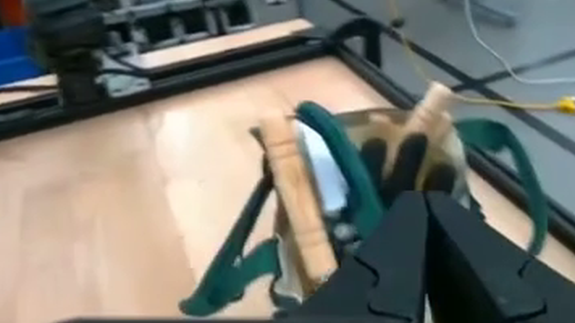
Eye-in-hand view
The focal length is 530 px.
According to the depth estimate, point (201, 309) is 28cm from the camera.
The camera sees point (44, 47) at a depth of 68cm.
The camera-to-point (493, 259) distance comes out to 7cm.
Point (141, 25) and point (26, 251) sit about 193cm from each other.
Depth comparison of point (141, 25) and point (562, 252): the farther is point (141, 25).
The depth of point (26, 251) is 55cm.
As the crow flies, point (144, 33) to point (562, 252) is 219cm.
